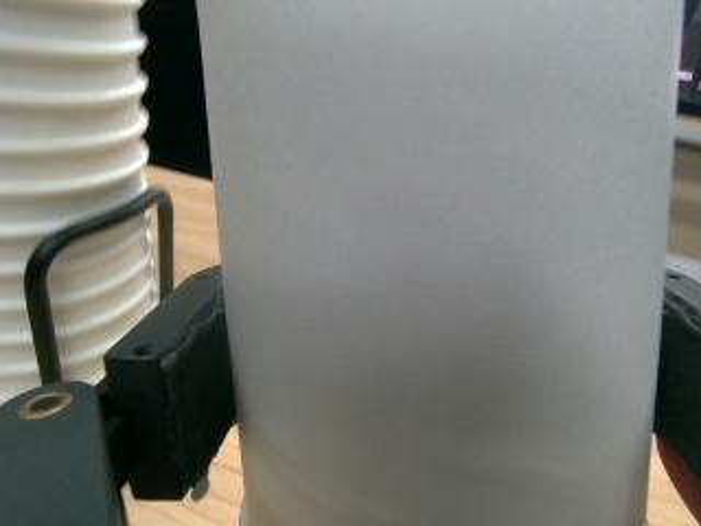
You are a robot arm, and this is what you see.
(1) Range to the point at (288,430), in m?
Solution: 0.07 meters
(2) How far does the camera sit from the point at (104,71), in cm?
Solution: 16 centimeters
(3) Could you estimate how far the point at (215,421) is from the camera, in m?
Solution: 0.08 meters
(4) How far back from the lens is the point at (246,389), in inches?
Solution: 3 inches
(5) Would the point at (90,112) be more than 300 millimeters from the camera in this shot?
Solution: no
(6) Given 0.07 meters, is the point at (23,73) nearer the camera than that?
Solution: no
